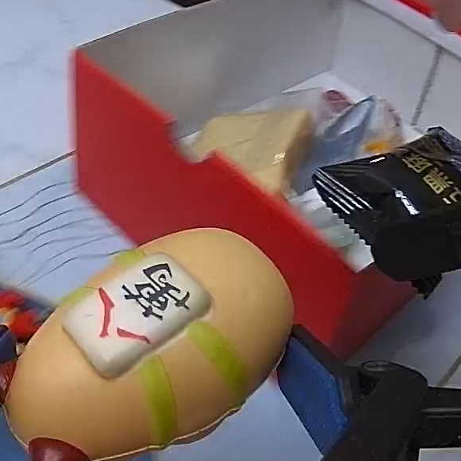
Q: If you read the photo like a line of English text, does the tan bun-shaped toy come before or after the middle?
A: before
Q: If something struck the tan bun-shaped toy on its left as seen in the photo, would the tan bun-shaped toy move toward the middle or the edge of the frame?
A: the middle
